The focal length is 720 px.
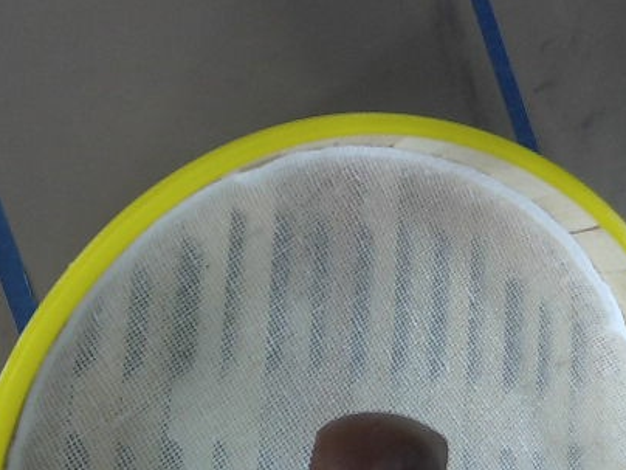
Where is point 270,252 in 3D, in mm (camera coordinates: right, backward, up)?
(-13, -223, -5)

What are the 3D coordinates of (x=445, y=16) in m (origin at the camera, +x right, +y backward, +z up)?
(0.064, -0.349, 0.105)

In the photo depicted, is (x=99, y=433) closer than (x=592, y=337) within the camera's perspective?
Yes

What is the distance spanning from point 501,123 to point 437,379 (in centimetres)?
16.2

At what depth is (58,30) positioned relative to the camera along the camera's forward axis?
0.983 feet

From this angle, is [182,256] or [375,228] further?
[375,228]

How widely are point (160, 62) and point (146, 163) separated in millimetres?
44

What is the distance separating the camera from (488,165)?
21.8 cm

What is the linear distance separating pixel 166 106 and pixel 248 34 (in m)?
0.049

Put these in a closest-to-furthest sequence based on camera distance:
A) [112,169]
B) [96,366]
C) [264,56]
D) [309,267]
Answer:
1. [96,366]
2. [309,267]
3. [112,169]
4. [264,56]

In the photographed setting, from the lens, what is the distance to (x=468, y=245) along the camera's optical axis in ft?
0.787

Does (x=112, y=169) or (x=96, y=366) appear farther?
(x=112, y=169)

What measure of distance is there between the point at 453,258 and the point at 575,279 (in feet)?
0.137

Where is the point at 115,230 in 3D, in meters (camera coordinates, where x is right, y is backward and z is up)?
(-0.052, -0.189, 0.001)

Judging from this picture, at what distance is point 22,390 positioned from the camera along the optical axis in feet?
0.582

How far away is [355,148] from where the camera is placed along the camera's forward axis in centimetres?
21.9

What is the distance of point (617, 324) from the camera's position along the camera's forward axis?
0.238 m

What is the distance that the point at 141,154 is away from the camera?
30.4 centimetres

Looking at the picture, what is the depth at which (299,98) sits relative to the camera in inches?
12.80

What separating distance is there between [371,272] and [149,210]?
77 mm

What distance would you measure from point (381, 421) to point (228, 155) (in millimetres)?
83

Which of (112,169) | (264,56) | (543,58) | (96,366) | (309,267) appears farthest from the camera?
(543,58)

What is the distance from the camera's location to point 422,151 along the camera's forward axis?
0.219 meters
